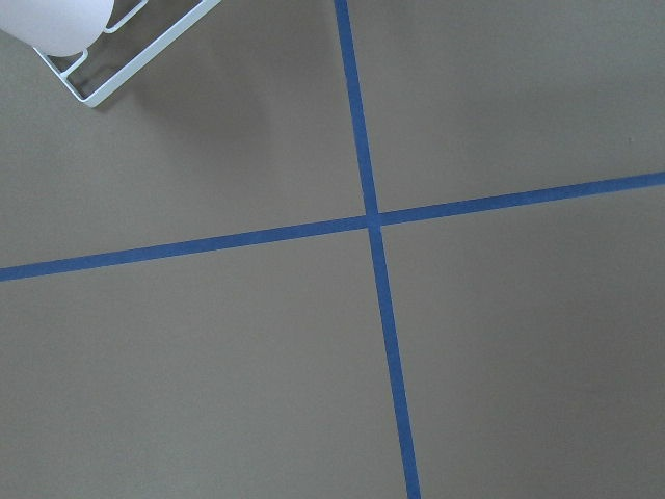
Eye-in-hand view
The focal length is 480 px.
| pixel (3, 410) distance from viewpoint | 0.37 m. |
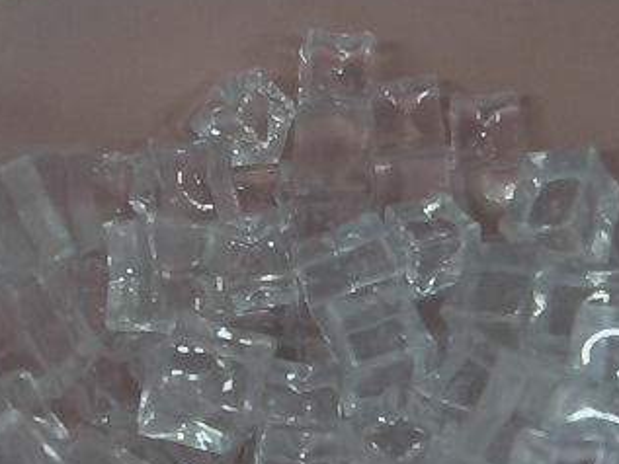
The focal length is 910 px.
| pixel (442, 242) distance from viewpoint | 0.21 m. |
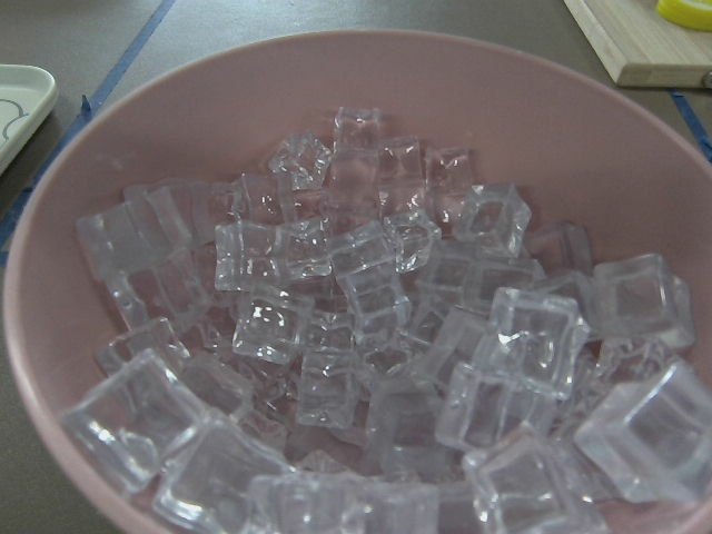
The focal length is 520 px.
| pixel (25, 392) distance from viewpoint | 0.11 m. |
